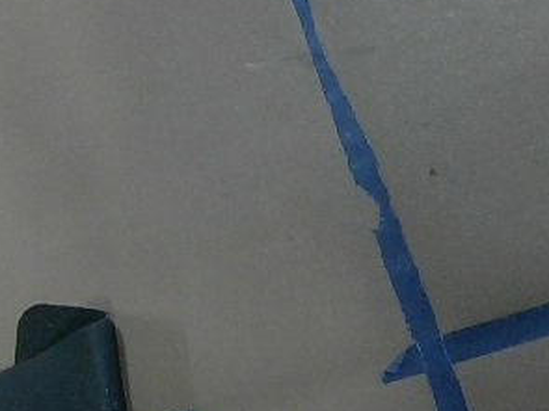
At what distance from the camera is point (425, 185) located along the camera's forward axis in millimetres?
302

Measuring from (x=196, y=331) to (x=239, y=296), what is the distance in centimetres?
2.1

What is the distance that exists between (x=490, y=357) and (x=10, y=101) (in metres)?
0.211

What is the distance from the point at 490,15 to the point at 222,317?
0.468ft

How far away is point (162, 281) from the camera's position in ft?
1.072

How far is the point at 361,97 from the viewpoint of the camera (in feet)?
1.018

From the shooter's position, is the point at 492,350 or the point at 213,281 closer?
the point at 492,350

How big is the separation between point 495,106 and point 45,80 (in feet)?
0.580

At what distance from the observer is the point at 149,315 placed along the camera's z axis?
12.88 inches

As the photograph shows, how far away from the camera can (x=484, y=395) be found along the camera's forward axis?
293 mm

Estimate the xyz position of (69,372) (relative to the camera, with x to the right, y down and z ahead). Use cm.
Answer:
(-7.7, 6.3, 32.1)

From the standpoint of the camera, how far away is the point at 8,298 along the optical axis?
344 mm

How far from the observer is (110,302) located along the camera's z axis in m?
0.332

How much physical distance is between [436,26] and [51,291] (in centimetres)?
17.8

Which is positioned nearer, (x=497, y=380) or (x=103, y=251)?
(x=497, y=380)

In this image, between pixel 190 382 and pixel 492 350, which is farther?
pixel 190 382

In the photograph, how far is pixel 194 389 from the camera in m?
0.320

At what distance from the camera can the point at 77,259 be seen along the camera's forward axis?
337mm

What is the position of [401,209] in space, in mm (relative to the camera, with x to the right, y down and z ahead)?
(44, 1, 304)

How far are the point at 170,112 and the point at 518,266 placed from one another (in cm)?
13.8

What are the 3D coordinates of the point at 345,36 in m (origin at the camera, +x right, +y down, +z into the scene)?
(0.026, -0.062, 0.313)
